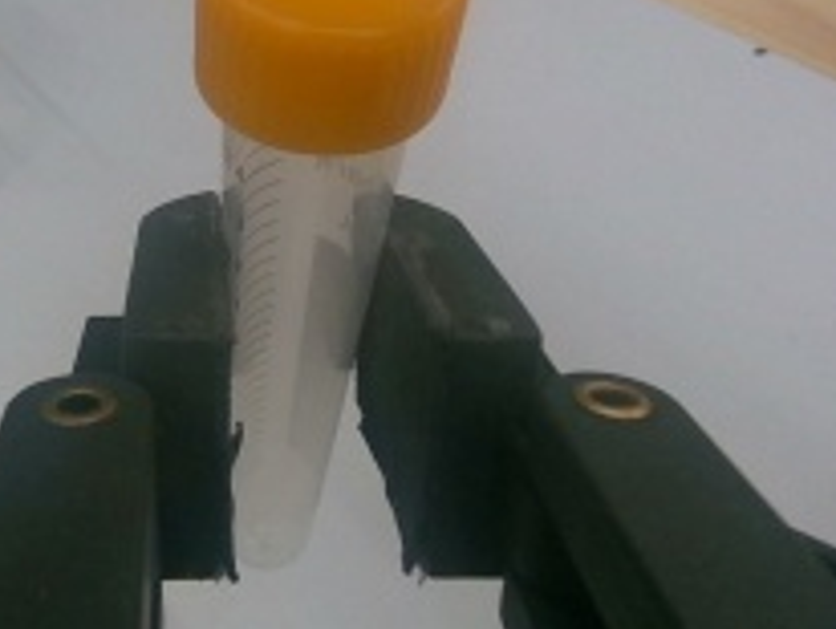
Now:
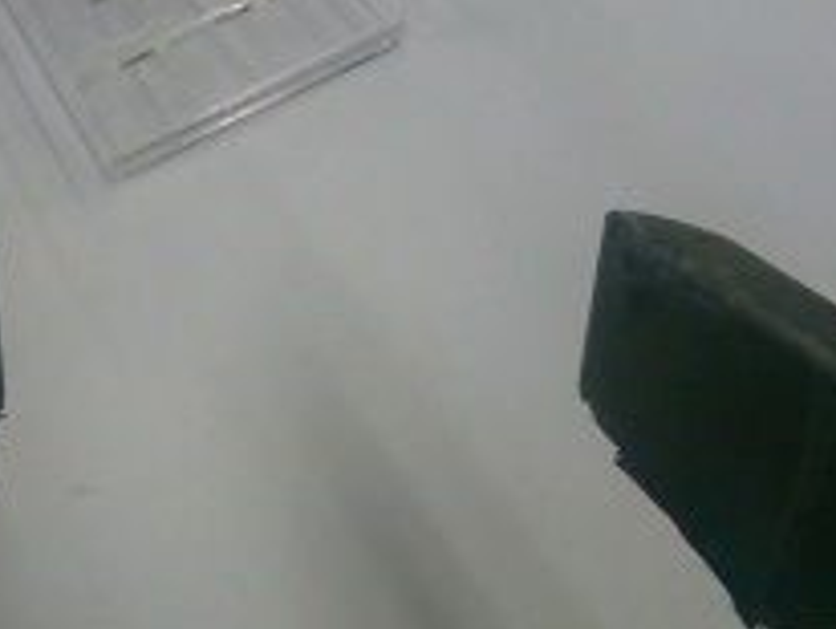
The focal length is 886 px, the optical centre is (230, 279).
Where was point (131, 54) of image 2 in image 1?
out of view
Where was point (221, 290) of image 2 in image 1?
out of view
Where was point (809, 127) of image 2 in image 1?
hidden
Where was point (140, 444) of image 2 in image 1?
out of view
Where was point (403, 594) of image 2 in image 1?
out of view
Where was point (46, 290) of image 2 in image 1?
out of view
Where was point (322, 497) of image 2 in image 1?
out of view
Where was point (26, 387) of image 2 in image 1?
out of view
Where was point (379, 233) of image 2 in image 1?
out of view
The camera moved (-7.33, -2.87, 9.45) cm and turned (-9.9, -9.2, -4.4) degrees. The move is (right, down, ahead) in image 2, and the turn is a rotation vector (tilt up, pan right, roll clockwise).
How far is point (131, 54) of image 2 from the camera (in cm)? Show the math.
Match in image 1: out of view, so can't triangulate
Depth by eye ≈ 18.7 cm
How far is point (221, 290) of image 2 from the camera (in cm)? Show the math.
Match in image 1: out of view, so can't triangulate
Depth by eye ≈ 18.8 cm
